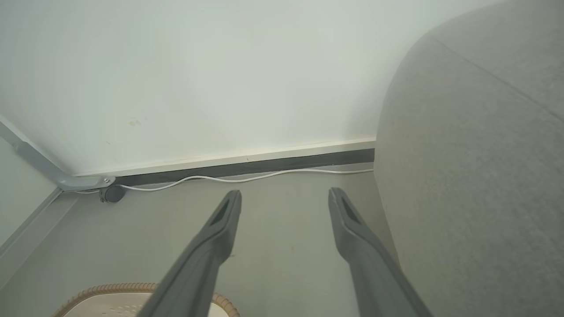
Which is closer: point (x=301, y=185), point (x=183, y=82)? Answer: point (x=183, y=82)
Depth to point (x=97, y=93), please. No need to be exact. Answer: 49 cm
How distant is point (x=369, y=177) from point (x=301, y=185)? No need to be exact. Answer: 17 cm
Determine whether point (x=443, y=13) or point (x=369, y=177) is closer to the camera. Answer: point (x=443, y=13)
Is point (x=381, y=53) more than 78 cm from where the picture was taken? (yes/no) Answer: no
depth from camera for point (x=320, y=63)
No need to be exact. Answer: 41 cm
